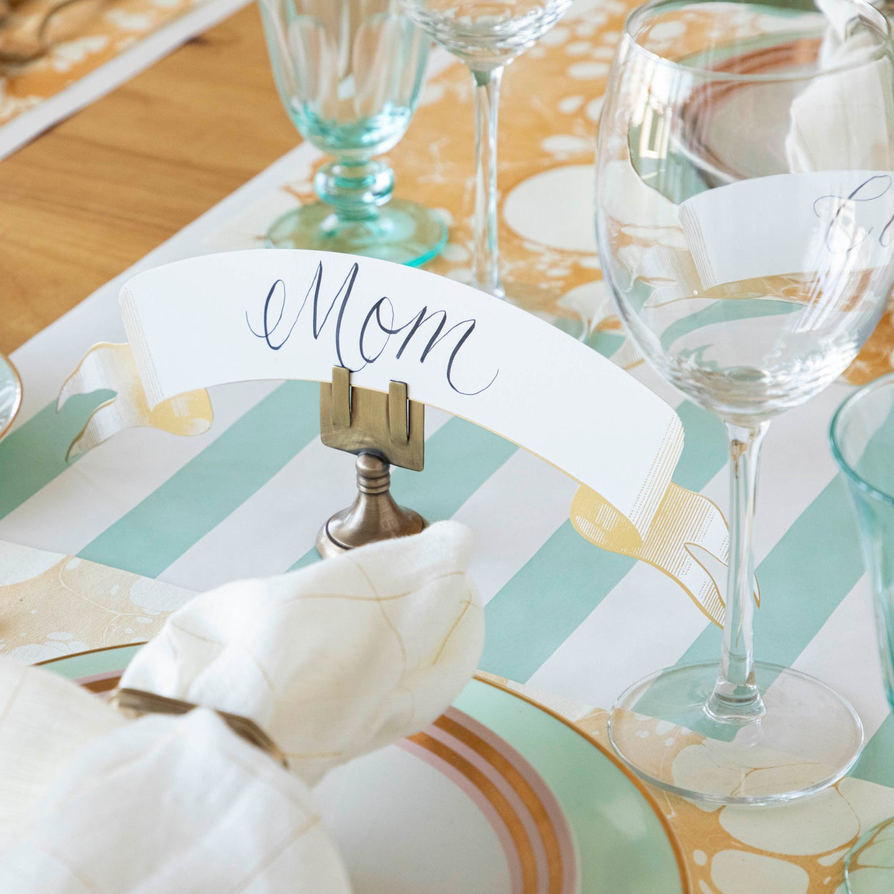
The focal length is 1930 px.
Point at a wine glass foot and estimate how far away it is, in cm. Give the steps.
Position in the image: (736, 749)
Opposite edges: (609, 729), (861, 744)
Size in the image = √((861 − 609)² + (744 − 729)²) = 252 px
True size ≈ 7.2 cm
Depth = focal length × true size / size in the image = 1930 × 7.2 / 252 = 55.1 cm
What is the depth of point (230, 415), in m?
0.704
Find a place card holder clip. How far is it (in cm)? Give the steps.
Position in the image: (375, 456)
Opposite edges: (370, 390), (370, 541)
Size in the image = 541 − 390 = 151 px
True size ≈ 4.7 cm
Depth = focal length × true size / size in the image = 1930 × 4.7 / 151 = 60.1 cm
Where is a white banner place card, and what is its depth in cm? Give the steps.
Position in the image: (435, 370)
Opposite edges: (122, 294), (722, 518)
Size in the image = √((722 − 122)² + (518 − 294)²) = 640 px
True size ≈ 18.7 cm
Depth = focal length × true size / size in the image = 1930 × 18.7 / 640 = 56.4 cm
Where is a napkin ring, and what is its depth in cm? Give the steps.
Position in the image: (178, 707)
Opposite edges: (112, 693), (285, 756)
Size in the image = √((285 − 112)² + (756 − 693)²) = 184 px
True size ≈ 4.2 cm
Depth = focal length × true size / size in the image = 1930 × 4.2 / 184 = 44.1 cm
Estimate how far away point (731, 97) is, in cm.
46.2
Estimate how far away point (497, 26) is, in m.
0.710
